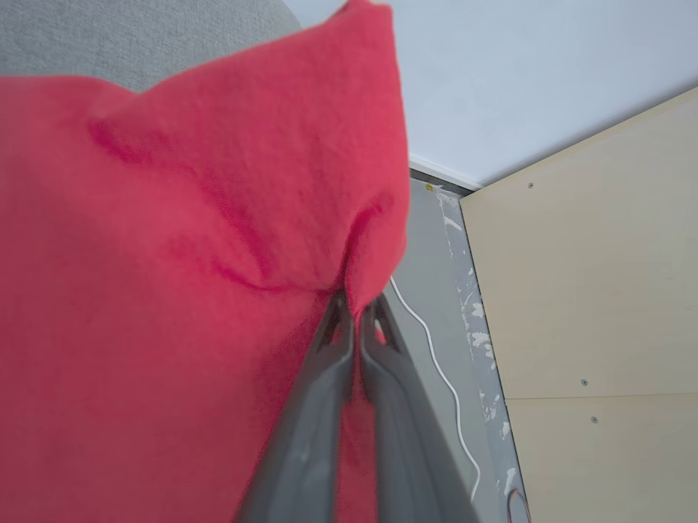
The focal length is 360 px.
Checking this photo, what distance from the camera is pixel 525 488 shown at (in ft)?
2.756

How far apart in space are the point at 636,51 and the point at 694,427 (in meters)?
0.688

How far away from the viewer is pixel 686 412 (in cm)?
60.8

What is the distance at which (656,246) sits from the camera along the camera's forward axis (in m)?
0.670

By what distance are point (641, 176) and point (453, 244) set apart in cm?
44.0

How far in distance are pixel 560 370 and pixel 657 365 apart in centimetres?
19.3

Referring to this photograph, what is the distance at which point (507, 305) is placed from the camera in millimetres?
916

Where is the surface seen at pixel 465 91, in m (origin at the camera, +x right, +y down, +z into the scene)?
(0.204, -0.295, 0.628)

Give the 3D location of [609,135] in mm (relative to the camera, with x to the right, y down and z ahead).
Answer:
(566, -275, 750)

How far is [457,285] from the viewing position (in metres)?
0.934

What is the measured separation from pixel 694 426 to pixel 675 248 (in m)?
0.344

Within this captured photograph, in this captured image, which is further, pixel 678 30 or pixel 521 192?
pixel 521 192

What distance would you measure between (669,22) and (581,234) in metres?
0.410

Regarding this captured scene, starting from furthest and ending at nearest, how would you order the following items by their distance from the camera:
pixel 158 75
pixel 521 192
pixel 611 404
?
pixel 521 192 → pixel 611 404 → pixel 158 75

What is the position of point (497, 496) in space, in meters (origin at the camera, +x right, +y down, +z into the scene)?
(0.341, 0.539, 0.749)

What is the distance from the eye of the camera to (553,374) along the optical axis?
80.8 cm

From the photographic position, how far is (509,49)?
0.552 meters

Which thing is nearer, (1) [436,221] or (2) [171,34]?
(2) [171,34]

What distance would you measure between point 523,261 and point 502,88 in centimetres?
44.0

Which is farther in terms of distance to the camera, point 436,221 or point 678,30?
point 436,221

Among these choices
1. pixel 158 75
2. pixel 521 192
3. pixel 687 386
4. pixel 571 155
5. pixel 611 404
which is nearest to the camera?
pixel 158 75

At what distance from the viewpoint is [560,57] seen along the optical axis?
22.43 inches

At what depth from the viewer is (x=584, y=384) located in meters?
0.754
